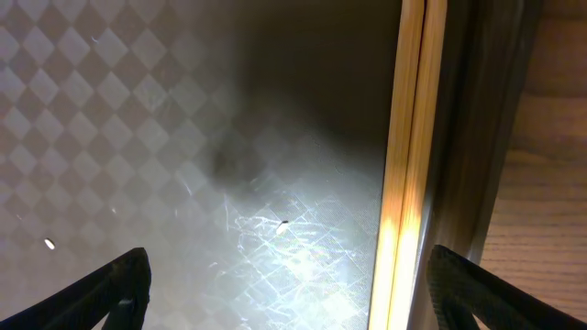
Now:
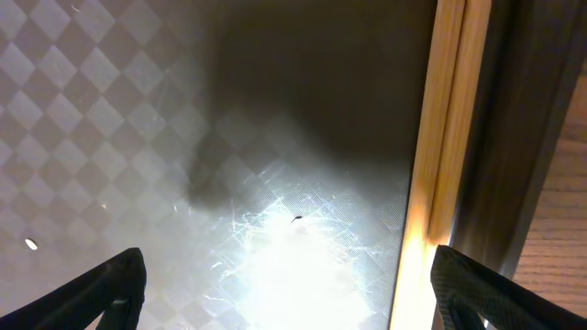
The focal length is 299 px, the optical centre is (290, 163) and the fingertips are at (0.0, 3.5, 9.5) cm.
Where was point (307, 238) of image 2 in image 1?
[293, 241]
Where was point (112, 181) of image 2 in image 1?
[121, 187]
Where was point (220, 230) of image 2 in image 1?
[215, 233]
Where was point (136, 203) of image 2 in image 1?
[141, 208]
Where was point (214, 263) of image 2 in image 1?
[210, 263]
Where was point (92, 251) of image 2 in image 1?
[101, 251]
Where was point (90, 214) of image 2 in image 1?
[101, 217]
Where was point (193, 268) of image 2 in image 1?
[191, 267]
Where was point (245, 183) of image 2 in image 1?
[237, 190]
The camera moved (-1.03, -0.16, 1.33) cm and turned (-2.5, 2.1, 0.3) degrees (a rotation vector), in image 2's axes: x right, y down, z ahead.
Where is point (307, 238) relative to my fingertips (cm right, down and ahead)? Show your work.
In image 1: (293, 241)
Lens distortion: small
With the camera's turn undone = (293, 241) rotated by (2.5, -2.1, -0.3) degrees = (282, 227)
Disparity in x = 282 − 307 = -25 px
Pixels from centre = 282 − 290 = -8 px
Depth = (focal length × move right − pixels from centre × move ahead) / disparity = (299 × (-1.03) − (-8) × 1.33) / (-25) = (-307.97 − (-10.64)) / (-25) = -297.33 / (-25) = 11.9 cm
Right of the camera = (x − centre x) × depth / focal length = (307 − 290) × 11.9 / 299 = 0.7 cm
Down from the camera = (y − centre y) × depth / focal length = (238 − 163) × 11.9 / 299 = 3.0 cm
Offset = (right, down, depth) − fingertips = (0.7, 3.0, 11.9) − (0.0, 3.5, 9.5) = (0.7, -0.5, 2.4) cm
Between the fingers? no
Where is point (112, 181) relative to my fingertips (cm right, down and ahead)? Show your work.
In image 1: (121, 187)
Lens distortion: small
With the camera's turn undone = (121, 187) rotated by (2.5, -2.1, -0.3) degrees = (107, 175)
Disparity in y = 175 − 181 = -6 px, too small to triangulate
Estimated depth ≈ 12.4 cm
Right of the camera = (x − centre x) × depth / focal length = (112 − 290) × 12.4 / 299 = -7.4 cm
Down from the camera = (y − centre y) × depth / focal length = (181 − 163) × 12.4 / 299 = 0.7 cm
Offset = (right, down, depth) − fingertips = (-7.4, 0.7, 12.4) − (0.0, 3.5, 9.5) = (-7.4, -2.8, 2.9) cm
Between the fingers? no
